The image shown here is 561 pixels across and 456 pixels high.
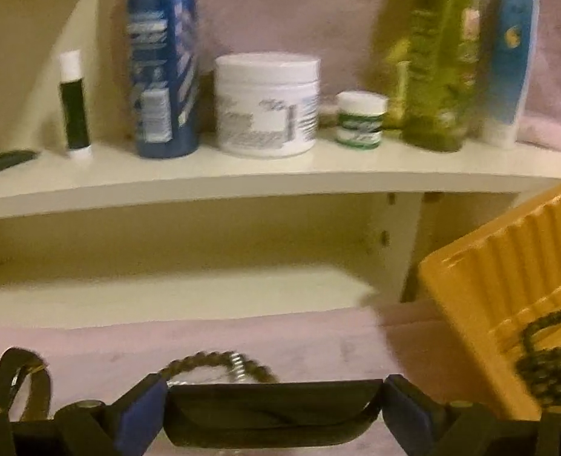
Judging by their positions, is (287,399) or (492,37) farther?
(492,37)

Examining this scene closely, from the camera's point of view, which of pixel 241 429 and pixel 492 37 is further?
pixel 492 37

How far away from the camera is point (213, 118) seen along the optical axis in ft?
0.972

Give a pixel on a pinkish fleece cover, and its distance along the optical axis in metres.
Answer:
[330, 355], 0.253 metres

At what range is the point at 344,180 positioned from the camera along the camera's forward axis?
0.255m

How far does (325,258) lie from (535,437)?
0.927 feet

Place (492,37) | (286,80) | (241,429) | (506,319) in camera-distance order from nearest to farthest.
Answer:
(241,429) → (286,80) → (506,319) → (492,37)

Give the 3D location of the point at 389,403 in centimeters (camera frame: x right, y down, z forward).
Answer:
(3.3, 5.1, 12.4)

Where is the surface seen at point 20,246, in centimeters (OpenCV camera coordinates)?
(-21.8, 1.1, 33.5)

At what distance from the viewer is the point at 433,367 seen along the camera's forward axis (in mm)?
246

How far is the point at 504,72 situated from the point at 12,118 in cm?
36.6

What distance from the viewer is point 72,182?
0.236 metres

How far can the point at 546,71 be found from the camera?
0.321 m

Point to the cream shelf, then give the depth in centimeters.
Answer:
(227, 178), 24.3 centimeters

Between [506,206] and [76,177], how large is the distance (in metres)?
0.282

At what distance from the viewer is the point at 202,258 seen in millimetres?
350

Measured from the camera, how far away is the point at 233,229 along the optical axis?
0.361m

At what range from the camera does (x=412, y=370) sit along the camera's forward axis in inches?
9.61

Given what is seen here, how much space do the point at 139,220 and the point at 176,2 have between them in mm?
178
